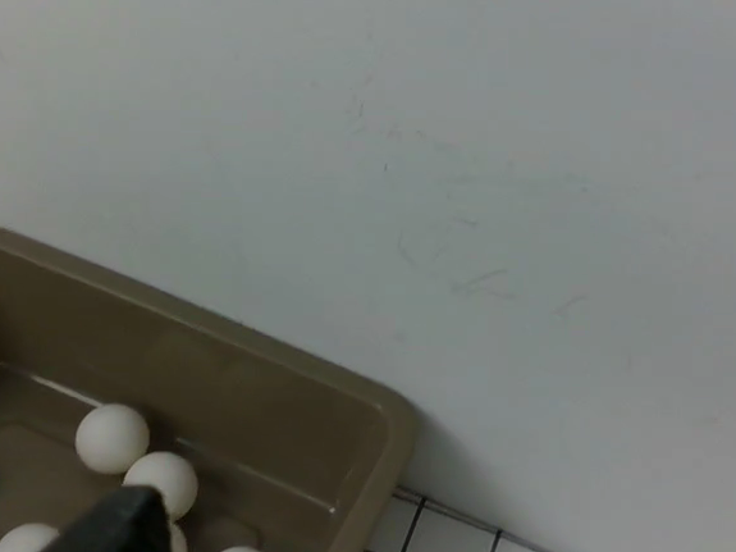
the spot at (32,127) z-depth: 24.2 in
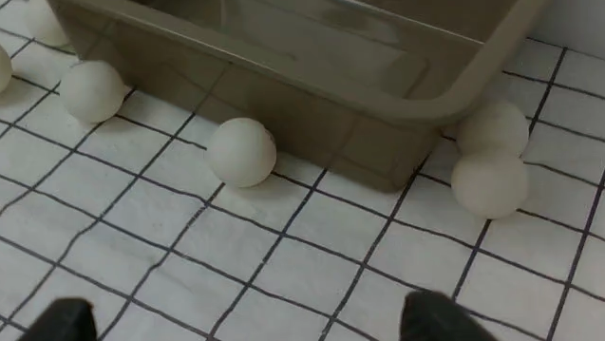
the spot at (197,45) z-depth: 18.1 in
